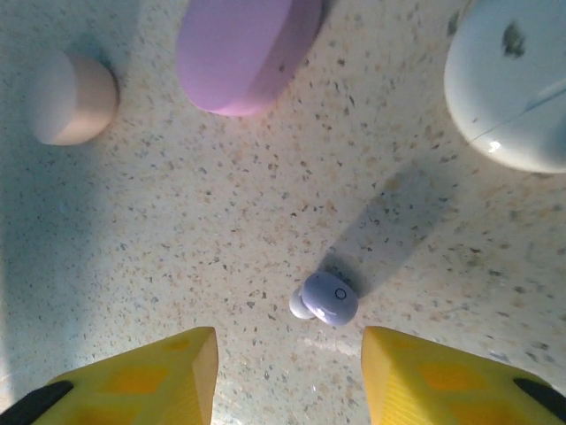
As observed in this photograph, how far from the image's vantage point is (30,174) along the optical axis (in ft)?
0.85

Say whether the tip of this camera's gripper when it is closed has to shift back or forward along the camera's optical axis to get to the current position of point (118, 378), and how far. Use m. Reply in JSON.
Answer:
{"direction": "back", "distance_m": 0.023}

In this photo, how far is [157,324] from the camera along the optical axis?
0.653 feet

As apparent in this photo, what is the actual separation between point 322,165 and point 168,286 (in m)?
0.11

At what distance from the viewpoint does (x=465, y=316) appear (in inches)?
4.27

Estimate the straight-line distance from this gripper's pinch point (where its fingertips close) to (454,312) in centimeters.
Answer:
5.6

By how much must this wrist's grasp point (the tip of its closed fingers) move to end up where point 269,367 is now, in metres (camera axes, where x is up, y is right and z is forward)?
(-0.034, -0.008, 0.064)

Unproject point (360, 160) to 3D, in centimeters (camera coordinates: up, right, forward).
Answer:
(1.9, 2.6, 12.0)

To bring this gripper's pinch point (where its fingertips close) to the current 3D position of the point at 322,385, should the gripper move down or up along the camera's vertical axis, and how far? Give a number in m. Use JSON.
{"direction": "down", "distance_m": 0.035}

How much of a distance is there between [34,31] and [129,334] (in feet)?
0.68

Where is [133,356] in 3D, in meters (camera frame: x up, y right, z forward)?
(-0.030, -0.033, 0.074)

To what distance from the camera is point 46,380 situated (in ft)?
1.00

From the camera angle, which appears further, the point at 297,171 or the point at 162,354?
the point at 297,171

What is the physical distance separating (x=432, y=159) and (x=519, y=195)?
0.084ft

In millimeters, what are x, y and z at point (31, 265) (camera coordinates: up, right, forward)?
(-41, -210, 285)

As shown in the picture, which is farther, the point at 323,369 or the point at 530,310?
the point at 323,369

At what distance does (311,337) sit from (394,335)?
0.209 ft

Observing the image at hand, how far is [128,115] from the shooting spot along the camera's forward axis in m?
0.18

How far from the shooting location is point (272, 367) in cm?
15.6

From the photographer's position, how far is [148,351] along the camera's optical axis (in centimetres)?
7.6

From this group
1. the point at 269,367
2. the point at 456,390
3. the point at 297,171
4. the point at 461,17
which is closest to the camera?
the point at 456,390

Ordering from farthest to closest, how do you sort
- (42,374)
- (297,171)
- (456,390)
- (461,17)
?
(42,374), (297,171), (461,17), (456,390)

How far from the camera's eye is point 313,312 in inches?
4.91

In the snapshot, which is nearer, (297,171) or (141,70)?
(297,171)

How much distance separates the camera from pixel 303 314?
0.13 metres

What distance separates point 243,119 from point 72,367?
0.831 ft

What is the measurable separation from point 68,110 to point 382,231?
0.16m
